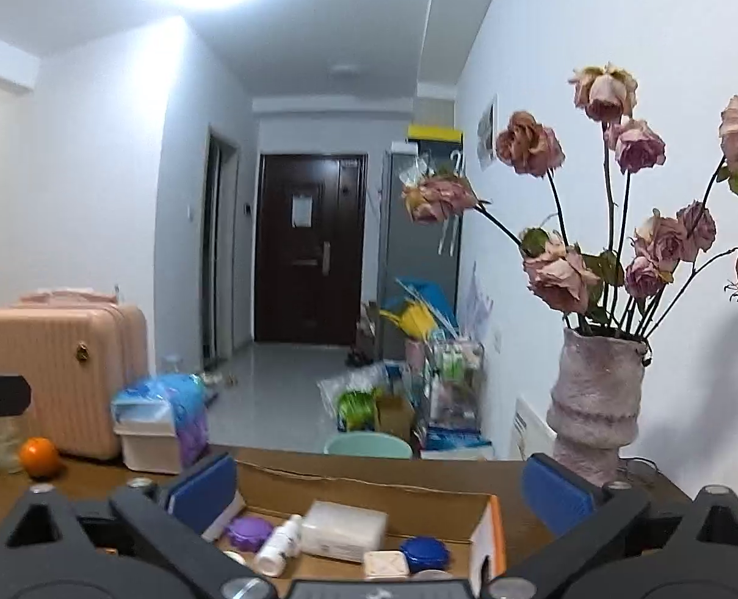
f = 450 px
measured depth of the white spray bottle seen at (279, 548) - 41 cm
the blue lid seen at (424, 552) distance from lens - 42 cm
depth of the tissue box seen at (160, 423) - 57 cm
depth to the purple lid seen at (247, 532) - 44 cm
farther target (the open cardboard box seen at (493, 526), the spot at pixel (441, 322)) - the spot at pixel (441, 322)
